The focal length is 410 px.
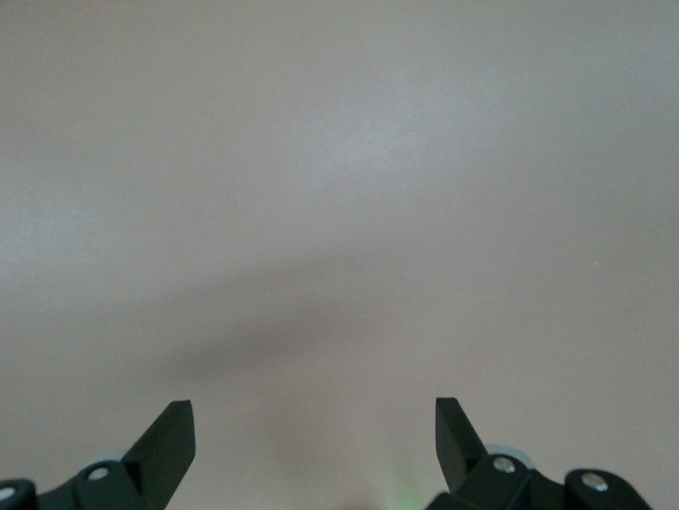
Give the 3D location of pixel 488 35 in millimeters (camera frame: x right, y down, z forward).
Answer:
(211, -318, 587)

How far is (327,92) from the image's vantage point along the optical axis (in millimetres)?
597

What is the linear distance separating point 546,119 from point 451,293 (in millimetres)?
294

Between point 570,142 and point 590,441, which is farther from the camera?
point 590,441

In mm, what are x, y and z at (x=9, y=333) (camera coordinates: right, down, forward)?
(-525, 120, 641)

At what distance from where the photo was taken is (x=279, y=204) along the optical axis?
618 millimetres

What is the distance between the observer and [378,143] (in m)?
0.607

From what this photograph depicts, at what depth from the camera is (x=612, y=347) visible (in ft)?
2.141

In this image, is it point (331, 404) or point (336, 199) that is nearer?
point (336, 199)

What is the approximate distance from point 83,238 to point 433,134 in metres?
0.552

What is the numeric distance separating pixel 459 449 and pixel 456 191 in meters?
0.541

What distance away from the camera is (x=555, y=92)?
598 mm

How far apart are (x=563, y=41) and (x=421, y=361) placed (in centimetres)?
52.0

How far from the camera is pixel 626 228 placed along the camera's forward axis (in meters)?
0.626

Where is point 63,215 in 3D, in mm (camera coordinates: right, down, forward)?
(-423, -63, 617)

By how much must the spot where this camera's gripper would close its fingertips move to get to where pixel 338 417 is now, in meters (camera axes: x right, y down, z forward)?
(0.006, 0.200, 0.502)

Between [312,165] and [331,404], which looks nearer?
[312,165]

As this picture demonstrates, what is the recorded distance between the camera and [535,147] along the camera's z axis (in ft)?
1.996

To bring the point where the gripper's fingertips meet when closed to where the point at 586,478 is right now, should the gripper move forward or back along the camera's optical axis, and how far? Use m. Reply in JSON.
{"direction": "back", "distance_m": 0.065}

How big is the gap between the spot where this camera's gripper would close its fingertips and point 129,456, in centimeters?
6.8

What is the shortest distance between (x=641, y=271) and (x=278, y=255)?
1.855 ft

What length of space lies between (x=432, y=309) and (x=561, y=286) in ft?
0.675

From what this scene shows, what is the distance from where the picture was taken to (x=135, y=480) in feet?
0.378

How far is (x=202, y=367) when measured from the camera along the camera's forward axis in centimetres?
65.2

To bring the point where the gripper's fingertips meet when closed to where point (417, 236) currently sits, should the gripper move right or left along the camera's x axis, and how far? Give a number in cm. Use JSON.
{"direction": "right", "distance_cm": 12.6}
